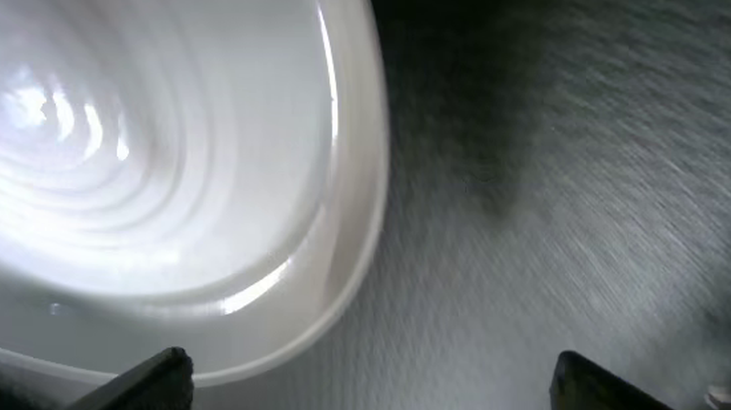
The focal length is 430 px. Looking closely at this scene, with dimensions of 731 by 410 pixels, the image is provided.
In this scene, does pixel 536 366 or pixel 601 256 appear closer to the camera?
pixel 601 256

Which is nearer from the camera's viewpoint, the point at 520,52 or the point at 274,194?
the point at 520,52

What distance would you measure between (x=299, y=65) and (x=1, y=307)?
16.4 cm

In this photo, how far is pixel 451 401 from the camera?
0.516ft

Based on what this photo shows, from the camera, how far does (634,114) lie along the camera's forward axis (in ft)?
0.28

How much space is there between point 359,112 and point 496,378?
10.5 centimetres

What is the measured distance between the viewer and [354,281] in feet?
0.41

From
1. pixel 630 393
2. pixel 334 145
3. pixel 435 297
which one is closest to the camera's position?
pixel 630 393

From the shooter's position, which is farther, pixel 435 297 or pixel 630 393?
pixel 435 297

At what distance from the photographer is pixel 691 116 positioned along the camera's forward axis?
84 mm

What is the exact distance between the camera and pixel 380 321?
13.6 cm

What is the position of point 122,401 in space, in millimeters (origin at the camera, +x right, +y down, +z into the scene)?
(-40, 32, 69)

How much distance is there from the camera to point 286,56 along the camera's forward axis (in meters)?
0.09

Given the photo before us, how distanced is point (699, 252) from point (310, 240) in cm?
9.7

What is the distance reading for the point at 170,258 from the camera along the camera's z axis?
5.18 inches

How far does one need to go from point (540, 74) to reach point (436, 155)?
1.06 inches

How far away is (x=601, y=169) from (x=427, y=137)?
3.9 centimetres

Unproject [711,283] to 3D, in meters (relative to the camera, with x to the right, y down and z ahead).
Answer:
(0.088, 0.020, 0.107)

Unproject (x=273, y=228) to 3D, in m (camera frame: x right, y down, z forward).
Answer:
(-0.025, 0.006, 0.116)

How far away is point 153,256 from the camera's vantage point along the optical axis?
132 mm

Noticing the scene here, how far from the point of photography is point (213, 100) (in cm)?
9.6

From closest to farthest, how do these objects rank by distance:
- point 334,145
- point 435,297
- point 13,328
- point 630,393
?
point 630,393 → point 334,145 → point 435,297 → point 13,328

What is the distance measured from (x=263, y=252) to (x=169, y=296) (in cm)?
4.5
